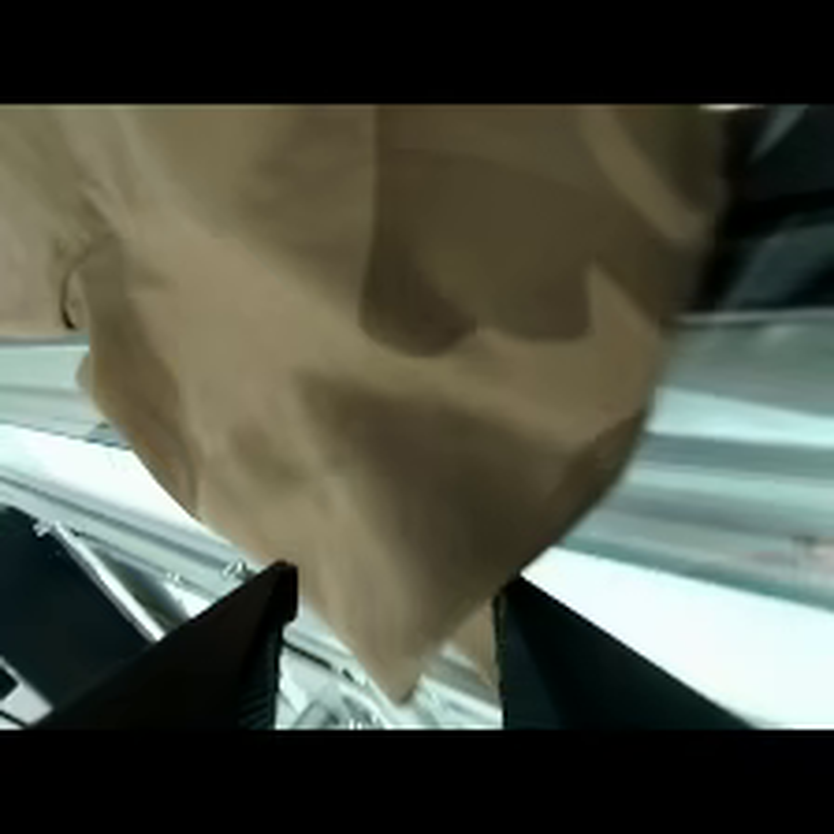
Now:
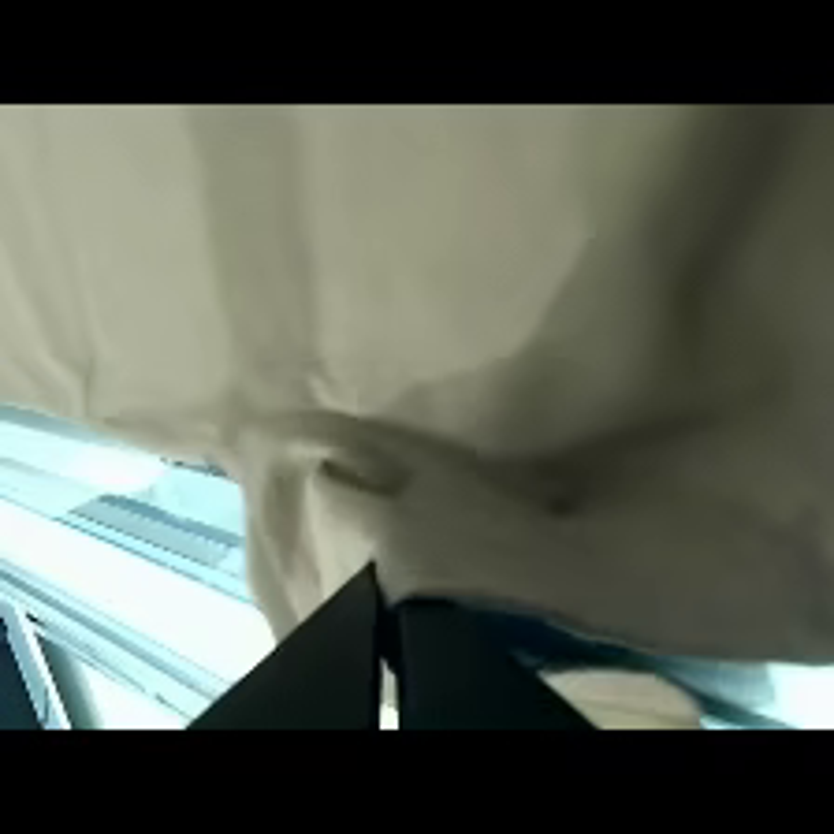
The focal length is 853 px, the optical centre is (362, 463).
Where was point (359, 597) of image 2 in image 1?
on the gripper
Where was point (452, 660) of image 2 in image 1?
on the gripper
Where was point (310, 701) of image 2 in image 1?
on the gripper
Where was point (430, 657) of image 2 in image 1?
on the gripper
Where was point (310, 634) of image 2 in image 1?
on the gripper
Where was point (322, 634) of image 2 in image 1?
on the gripper
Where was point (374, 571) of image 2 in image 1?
on the gripper
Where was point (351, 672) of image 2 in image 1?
on the gripper
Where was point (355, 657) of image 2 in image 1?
on the gripper
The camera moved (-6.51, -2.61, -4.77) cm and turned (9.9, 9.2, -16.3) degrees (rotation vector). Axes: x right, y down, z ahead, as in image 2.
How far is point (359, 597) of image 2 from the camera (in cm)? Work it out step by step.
Same point in image 1: it moves with the camera, so can't triangulate
Depth ≈ 14.4 cm
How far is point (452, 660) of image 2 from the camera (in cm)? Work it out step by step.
Same point in image 1: it moves with the camera, so can't triangulate
Depth ≈ 11.9 cm
